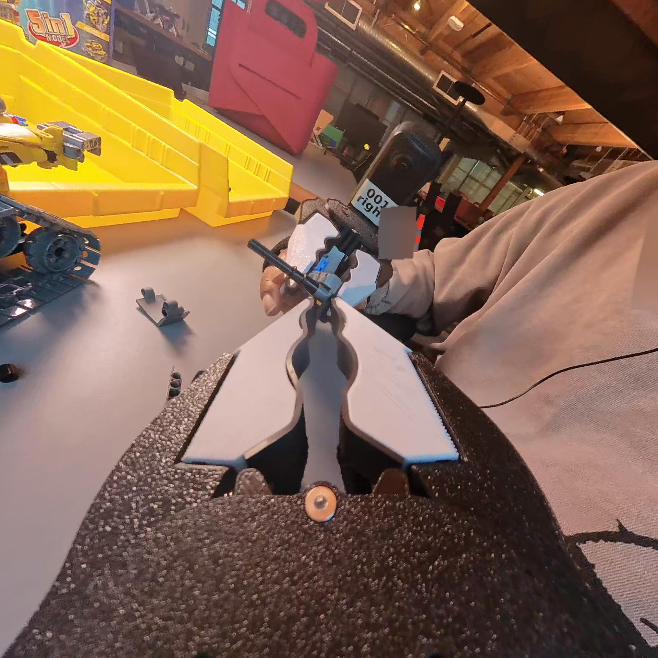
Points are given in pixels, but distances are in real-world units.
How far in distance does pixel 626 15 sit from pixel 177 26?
4304mm

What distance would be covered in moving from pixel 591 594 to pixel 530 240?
1.080ft

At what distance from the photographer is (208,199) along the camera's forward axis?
0.389m

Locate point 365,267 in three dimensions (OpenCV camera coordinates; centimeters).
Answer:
(2.8, -4.7, 20.9)

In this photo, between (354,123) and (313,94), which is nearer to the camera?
(313,94)

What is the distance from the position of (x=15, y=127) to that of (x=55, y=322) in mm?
119

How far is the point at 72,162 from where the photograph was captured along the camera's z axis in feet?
0.655

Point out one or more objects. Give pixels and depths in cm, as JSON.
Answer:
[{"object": "grey bracket", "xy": [163, 309], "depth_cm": 22.3}]

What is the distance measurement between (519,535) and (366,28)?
23.701 feet

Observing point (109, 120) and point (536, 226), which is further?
point (109, 120)

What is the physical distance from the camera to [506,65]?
14.535 ft

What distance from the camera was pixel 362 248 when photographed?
24.1 cm

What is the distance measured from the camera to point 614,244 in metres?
0.221

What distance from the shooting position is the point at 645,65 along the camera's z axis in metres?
2.763

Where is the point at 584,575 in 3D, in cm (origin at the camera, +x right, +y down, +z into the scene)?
(13.2, 12.8, 14.3)

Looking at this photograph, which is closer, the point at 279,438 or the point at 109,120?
the point at 279,438

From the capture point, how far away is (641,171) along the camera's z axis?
243 mm

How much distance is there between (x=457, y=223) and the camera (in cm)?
405.6
